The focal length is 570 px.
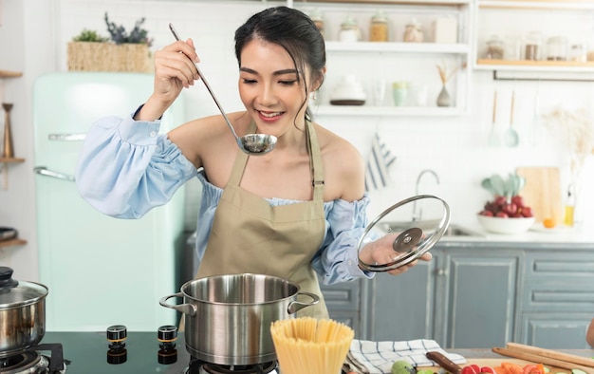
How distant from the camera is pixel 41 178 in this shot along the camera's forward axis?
3.45m

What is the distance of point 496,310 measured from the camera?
3648 millimetres

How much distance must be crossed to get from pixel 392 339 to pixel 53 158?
2391 millimetres

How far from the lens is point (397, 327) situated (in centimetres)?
364

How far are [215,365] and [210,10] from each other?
330cm

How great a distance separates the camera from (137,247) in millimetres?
3498

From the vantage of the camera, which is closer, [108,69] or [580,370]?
[580,370]

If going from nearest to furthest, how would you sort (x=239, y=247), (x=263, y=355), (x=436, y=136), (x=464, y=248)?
(x=263, y=355), (x=239, y=247), (x=464, y=248), (x=436, y=136)

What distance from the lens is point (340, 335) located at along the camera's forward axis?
3.50 ft

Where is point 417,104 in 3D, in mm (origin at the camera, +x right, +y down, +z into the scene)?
(883, -599, 4137)

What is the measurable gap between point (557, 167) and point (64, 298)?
3654 millimetres

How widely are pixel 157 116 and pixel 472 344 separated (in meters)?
2.86

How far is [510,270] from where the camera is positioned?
363 centimetres

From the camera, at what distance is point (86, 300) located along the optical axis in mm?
3529

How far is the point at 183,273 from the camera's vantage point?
3896mm

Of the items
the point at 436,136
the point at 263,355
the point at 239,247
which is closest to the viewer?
the point at 263,355

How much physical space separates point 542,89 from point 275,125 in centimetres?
332

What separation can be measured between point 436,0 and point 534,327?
2.30 meters

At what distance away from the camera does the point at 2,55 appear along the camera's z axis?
405 centimetres

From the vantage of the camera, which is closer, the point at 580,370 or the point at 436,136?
the point at 580,370

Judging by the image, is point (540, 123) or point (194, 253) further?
point (540, 123)

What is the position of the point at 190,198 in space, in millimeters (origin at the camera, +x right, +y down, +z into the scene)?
(-801, 89, 4250)

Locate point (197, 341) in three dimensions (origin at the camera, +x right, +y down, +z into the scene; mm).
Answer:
(-224, 348, 1278)
